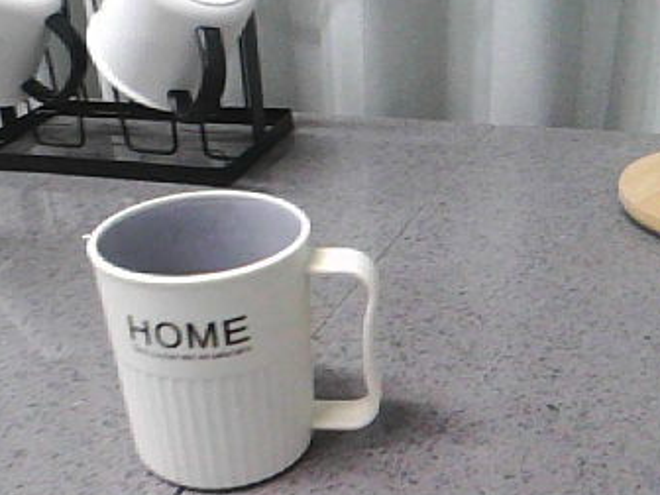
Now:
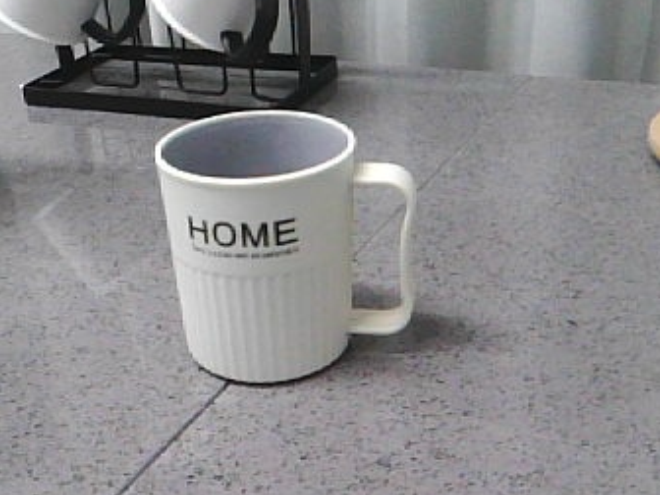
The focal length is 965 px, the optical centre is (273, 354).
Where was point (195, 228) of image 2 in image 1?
[136, 329]
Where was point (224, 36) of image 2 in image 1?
[171, 95]
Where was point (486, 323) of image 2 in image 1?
[460, 409]
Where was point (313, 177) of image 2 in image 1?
[263, 271]
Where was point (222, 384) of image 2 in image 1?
[175, 491]
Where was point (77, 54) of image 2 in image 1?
[19, 112]
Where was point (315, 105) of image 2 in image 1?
[269, 163]
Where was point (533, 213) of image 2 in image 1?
[503, 278]
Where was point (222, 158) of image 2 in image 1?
[164, 251]
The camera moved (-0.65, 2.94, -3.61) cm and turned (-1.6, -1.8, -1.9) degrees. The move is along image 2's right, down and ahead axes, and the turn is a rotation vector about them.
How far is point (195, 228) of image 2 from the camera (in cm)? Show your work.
Match in image 1: (136, 329)
Lens distortion: small
Corrected for the turn = (136, 329) rotated by (1.6, 1.8, 1.9) degrees = (168, 298)
Parallax in y = 298 - 228 = 70 px
Pixels from centre = 298 - 354 = -56 px
Depth = (focal length * move down - pixels from centre * move ahead) / parallax = (965 * 2.94 - (-56) * (-3.61)) / 70 = (2837.1 - 202.16) / 70 = 2634.94 / 70 = 37.6 cm
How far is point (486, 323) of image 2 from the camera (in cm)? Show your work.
Match in image 1: (460, 409)
Lens distortion: small
Corrected for the turn = (460, 409) rotated by (1.6, 1.8, 1.9) degrees = (490, 389)
Parallax in y = 389 - 323 = 66 px
Pixels from centre = 389 - 354 = 35 px
Depth = (focal length * move down - pixels from centre * move ahead) / parallax = (965 * 2.94 - 35 * (-3.61)) / 66 = (2837.1 - (-126.35)) / 66 = 2963.45 / 66 = 44.9 cm
